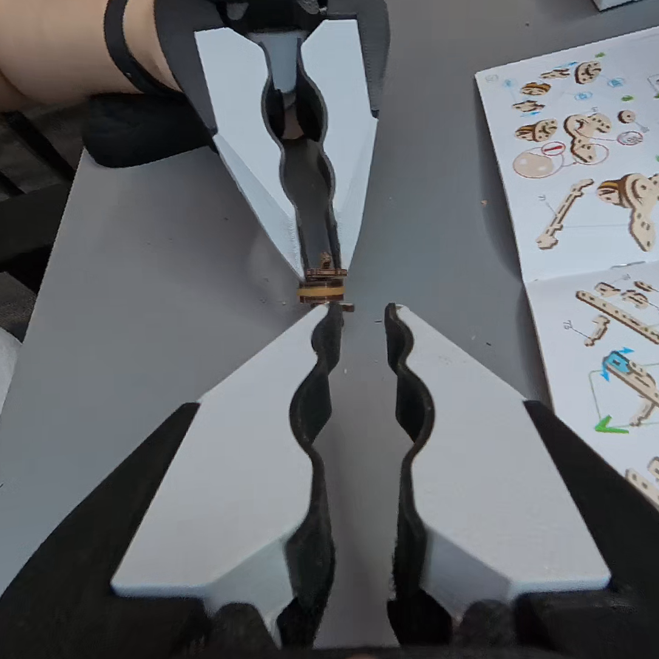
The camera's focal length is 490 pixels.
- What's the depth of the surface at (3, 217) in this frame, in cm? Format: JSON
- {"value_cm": 57.5}
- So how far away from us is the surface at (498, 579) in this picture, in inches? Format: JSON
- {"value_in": 2.4}
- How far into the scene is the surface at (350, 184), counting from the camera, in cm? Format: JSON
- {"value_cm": 19.9}
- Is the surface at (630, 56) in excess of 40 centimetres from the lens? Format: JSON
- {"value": false}
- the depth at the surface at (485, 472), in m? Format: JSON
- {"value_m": 0.077}
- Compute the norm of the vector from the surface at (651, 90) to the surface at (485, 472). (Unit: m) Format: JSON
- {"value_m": 0.241}
